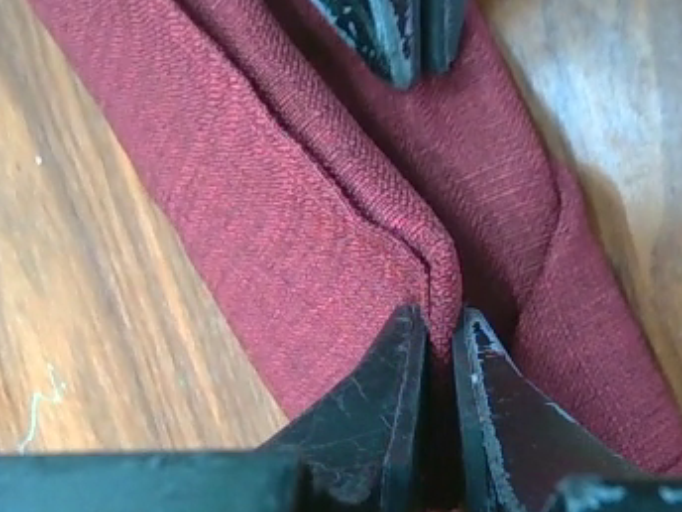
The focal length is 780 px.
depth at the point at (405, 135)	165 mm.
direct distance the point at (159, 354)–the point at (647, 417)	149 mm.
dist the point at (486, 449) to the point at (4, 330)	239 mm.
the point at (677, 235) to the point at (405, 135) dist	60 mm.
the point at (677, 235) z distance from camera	153 mm.
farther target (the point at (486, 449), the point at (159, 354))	The point at (159, 354).
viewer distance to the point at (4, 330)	283 mm.
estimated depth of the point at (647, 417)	148 mm.
